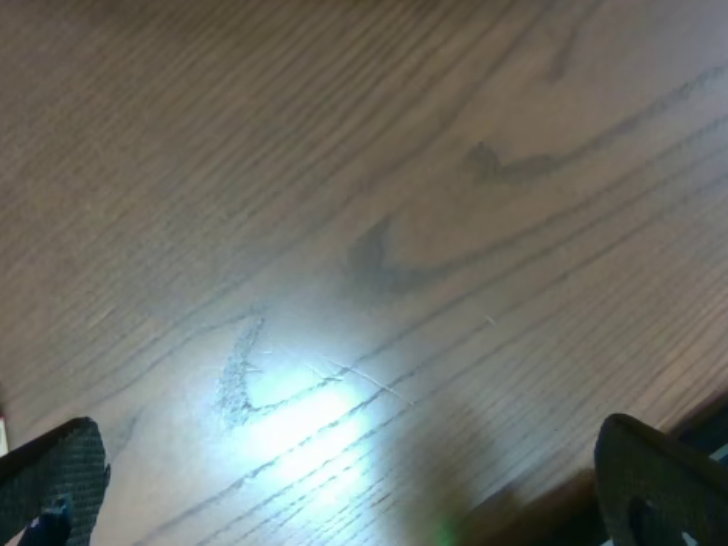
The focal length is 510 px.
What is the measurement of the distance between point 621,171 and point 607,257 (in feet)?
0.14

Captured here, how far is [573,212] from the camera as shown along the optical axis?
0.828 ft

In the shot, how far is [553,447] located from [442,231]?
13.9cm

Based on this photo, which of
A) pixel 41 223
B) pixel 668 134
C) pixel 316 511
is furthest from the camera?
pixel 316 511

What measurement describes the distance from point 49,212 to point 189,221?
0.06m

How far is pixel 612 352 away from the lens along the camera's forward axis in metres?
0.27

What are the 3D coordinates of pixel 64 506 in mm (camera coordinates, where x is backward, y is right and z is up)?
(-83, -51, -40)

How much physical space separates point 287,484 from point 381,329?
99 millimetres

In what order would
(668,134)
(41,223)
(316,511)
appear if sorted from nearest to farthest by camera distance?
(41,223), (668,134), (316,511)

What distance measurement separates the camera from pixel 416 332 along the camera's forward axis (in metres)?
0.26

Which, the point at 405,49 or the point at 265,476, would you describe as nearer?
the point at 405,49

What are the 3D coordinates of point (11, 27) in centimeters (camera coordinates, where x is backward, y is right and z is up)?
(-20.3, -14.8, 10.3)

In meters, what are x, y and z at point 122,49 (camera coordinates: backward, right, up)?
(-0.210, -0.104, 0.096)

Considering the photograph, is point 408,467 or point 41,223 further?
point 408,467

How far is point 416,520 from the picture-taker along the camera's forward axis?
28.2cm

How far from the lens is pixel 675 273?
0.27 meters

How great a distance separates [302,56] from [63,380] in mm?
191

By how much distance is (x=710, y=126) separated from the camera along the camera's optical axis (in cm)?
25.1

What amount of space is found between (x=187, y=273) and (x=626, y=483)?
0.656ft

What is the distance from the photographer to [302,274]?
0.795ft

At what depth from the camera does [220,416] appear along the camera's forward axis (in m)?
0.25

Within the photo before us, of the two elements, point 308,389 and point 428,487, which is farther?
point 428,487

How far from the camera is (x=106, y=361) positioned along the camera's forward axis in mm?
240
